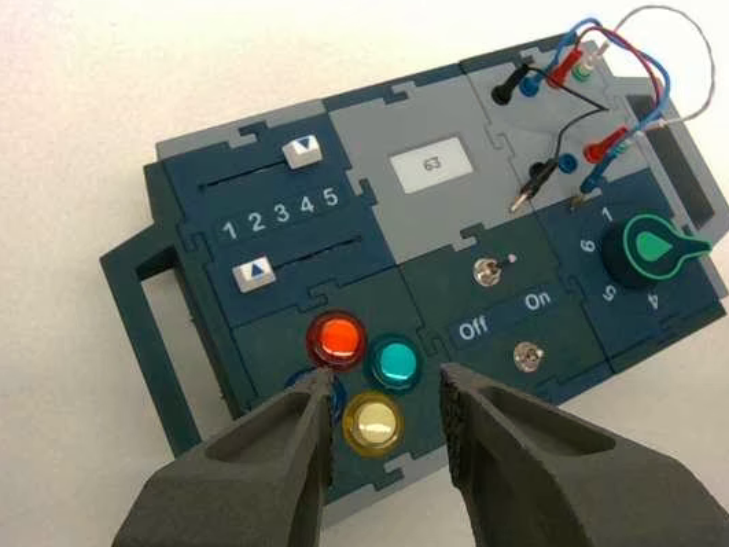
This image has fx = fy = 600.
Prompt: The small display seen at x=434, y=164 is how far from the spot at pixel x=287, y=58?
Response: About 17.0 cm

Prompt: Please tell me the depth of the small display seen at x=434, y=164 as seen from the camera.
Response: About 36.4 cm

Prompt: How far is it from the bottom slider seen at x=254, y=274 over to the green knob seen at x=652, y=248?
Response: About 23.7 cm

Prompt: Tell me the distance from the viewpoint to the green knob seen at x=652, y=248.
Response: About 36.1 cm

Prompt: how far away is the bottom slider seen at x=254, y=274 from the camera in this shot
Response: About 30.0 cm

